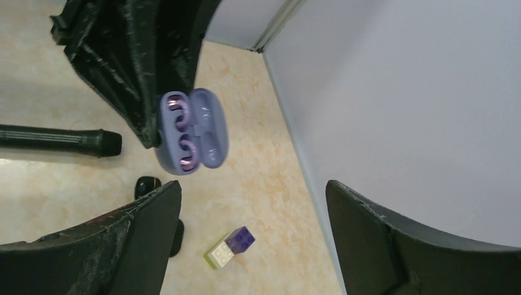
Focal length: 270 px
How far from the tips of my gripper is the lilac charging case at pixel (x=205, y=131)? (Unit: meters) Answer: 0.072
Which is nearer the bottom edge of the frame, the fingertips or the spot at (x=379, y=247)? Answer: the spot at (x=379, y=247)
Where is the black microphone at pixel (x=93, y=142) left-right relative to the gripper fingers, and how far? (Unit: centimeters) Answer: left by 26.5
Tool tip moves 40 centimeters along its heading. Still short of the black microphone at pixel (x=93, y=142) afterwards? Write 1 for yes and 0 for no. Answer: 0
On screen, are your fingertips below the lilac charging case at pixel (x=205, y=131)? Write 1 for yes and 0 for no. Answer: 1
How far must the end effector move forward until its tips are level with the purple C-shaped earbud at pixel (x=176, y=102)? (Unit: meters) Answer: 0.069
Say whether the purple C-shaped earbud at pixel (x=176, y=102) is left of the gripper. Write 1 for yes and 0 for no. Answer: 1
